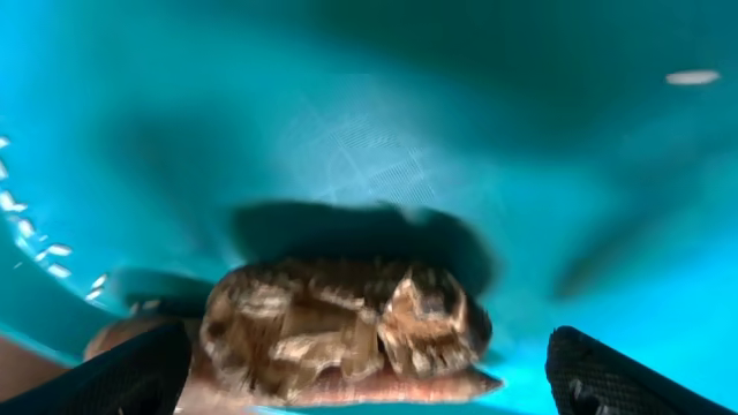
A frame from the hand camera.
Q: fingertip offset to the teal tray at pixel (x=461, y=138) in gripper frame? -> 20 millimetres to the right, 51 millimetres up and 5 millimetres forward to reach the teal tray at pixel (x=461, y=138).
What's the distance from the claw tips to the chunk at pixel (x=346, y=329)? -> The chunk at pixel (x=346, y=329) is 8 millimetres away.
